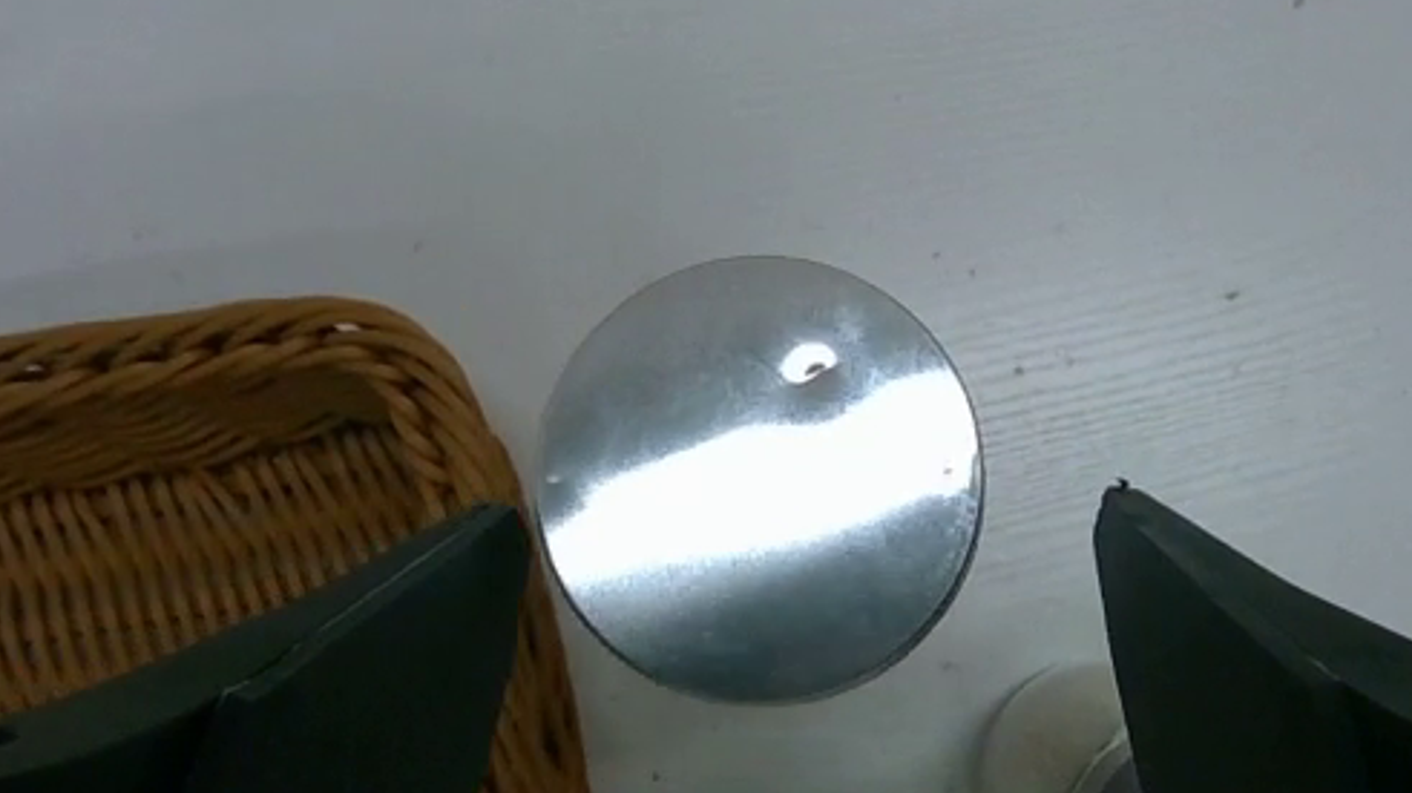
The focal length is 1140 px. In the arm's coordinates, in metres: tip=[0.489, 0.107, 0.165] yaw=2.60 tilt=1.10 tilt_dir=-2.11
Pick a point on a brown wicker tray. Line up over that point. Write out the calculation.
Brown wicker tray: at (139, 484)
Spot straight below the gripper: (833, 581)
Offset right in the picture ≈ -0.172 m
Offset up in the picture ≈ 0.025 m
Picture right, in the arm's axes = (cos(yaw), sin(yaw)) = (cos(2.60), sin(2.60)) = (-0.857, 0.516)
Picture up, in the arm's axes = (-sin(yaw), cos(yaw)) = (-0.516, -0.857)
Move = offset right × picture right + offset up × picture up = -0.172 × (-0.857, 0.516) + 0.025 × (-0.516, -0.857) = (0.135, -0.110) m
New position = tip + move = (0.489, 0.107) + (0.135, -0.110) = (0.624, -0.003) m
Distance to move = √(0.135² + (-0.110)²) = 0.174 m
Lined up before the move (within 0.02 m)? 0.174 ≥ 0.02, so no
